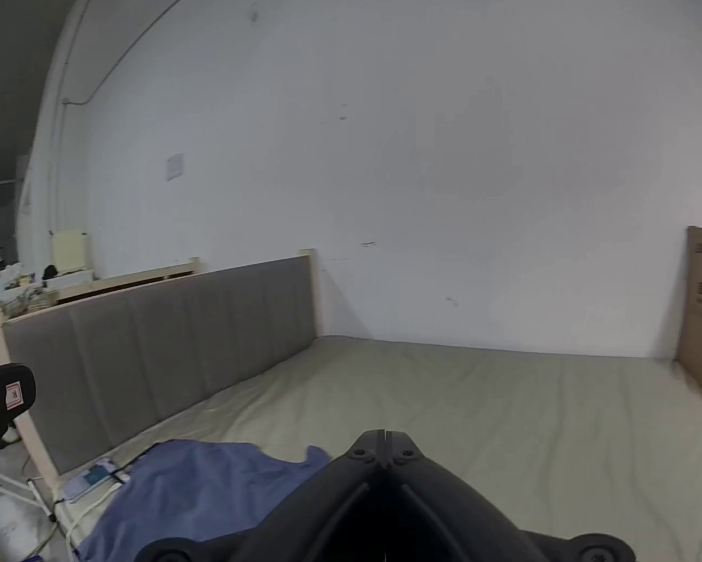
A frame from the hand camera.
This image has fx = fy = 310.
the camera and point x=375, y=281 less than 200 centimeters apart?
yes
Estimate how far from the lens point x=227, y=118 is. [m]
1.534 meters
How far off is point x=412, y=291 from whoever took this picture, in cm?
119.2 centimeters
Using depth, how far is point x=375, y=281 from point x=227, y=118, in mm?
1257 millimeters
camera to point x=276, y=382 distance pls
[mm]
917 millimeters
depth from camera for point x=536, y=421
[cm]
56.9 centimeters
